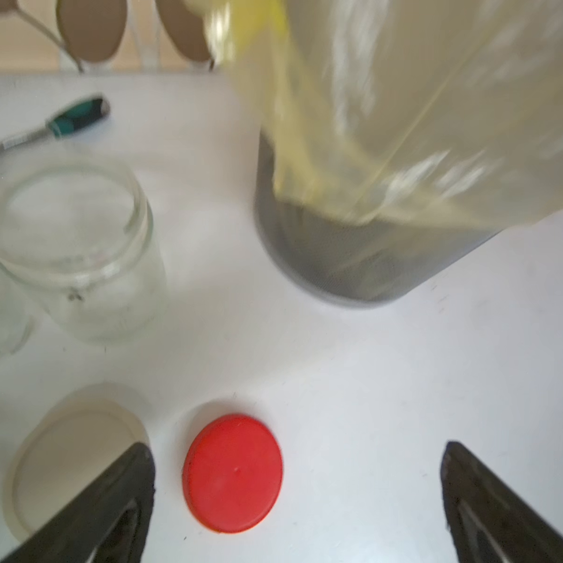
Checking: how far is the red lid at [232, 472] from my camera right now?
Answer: 21.7 centimetres
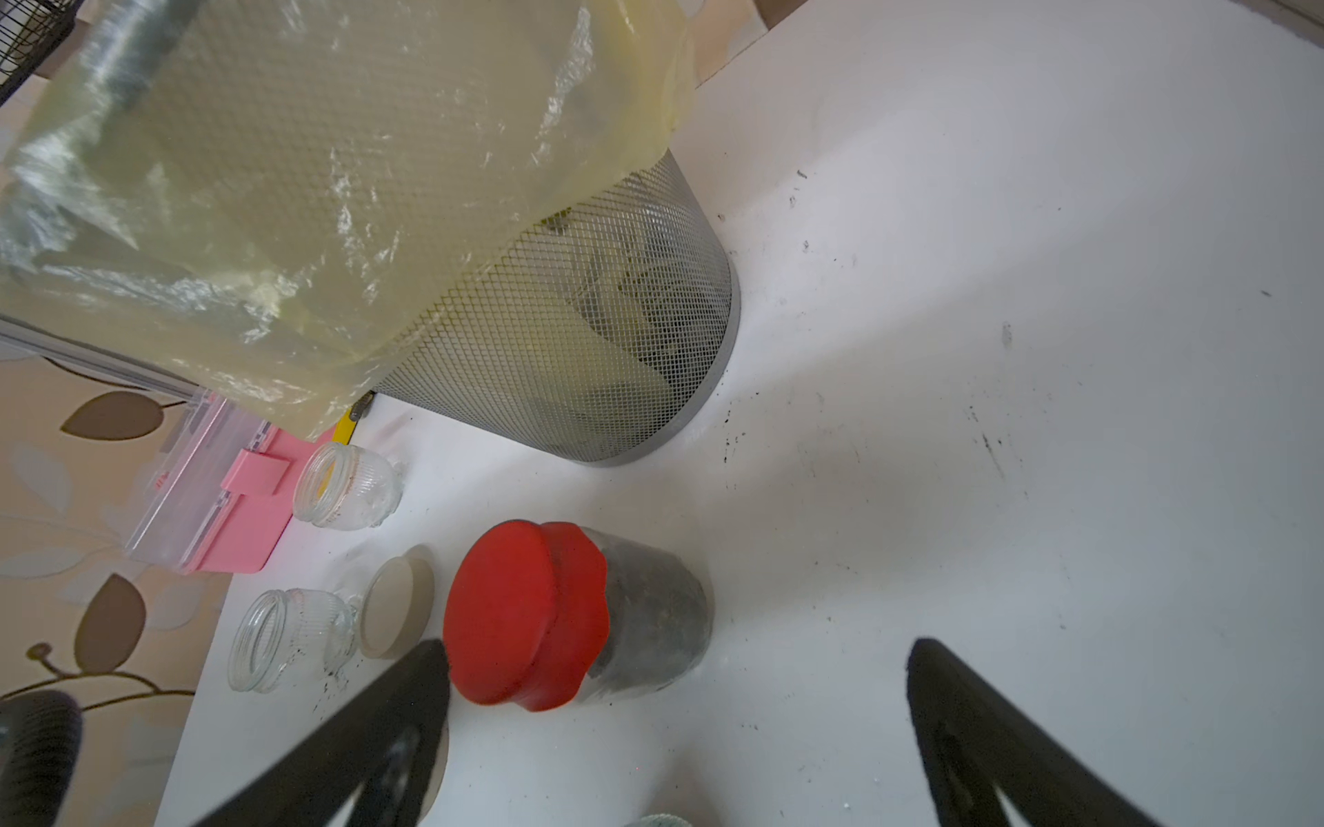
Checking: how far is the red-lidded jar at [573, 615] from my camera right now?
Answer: 18.1 centimetres
